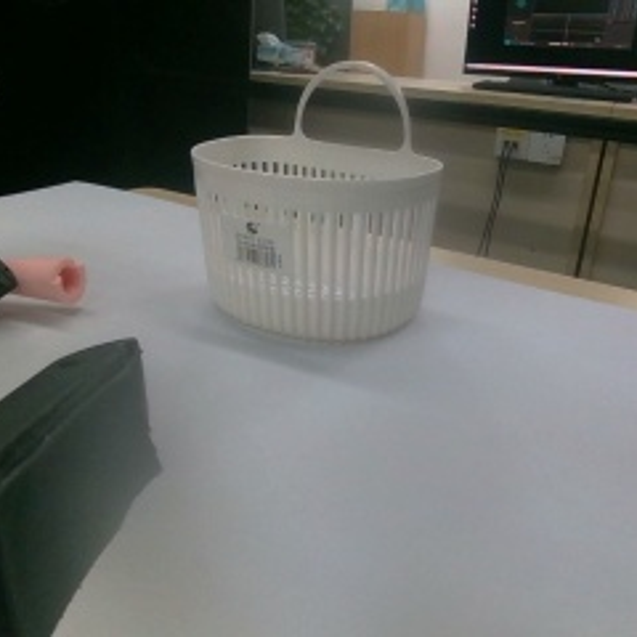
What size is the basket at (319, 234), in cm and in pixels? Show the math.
Real size ≈ 14.7 cm
Opposite edges: (199, 219), (439, 189)
Size in pixels = sqrt((439 - 199)^2 + (219 - 189)^2) = 242 px
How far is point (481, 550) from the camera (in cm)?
21.3
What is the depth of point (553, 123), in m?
1.387
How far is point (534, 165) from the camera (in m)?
1.463
